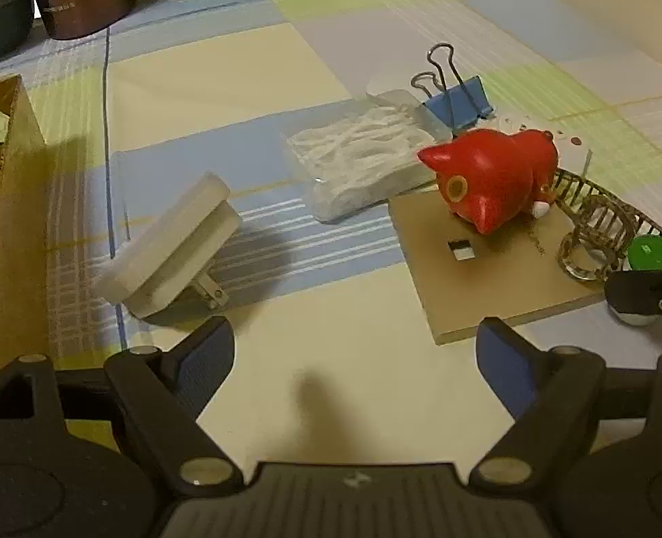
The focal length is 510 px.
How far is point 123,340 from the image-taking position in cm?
22.5

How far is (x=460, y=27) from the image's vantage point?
0.405 metres

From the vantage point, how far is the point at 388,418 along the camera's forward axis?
0.196 m

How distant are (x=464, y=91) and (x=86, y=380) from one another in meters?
0.259

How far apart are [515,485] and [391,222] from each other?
20.9 cm

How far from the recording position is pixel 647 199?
0.856 feet

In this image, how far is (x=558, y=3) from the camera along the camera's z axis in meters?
0.441

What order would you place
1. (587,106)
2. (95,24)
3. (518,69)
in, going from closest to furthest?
(587,106)
(518,69)
(95,24)

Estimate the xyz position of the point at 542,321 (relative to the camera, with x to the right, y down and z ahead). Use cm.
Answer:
(9.5, 2.6, 21.8)

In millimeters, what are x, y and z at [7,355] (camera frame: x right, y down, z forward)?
(-125, 37, 168)

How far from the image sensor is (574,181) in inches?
9.78

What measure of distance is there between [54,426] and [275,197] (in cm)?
21.9

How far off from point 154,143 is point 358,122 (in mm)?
140

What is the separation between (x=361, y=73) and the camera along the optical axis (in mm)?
359

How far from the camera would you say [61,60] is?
41.1 cm

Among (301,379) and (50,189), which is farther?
(50,189)

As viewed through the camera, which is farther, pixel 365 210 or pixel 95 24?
pixel 95 24

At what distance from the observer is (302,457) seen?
0.616 ft

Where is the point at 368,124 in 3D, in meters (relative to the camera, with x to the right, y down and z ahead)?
(0.021, -0.080, 0.273)

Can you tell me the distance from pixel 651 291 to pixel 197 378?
0.166m

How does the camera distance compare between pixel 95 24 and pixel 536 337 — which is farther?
pixel 95 24

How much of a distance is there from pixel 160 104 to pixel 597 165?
0.306 metres

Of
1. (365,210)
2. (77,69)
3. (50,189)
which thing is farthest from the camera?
(77,69)
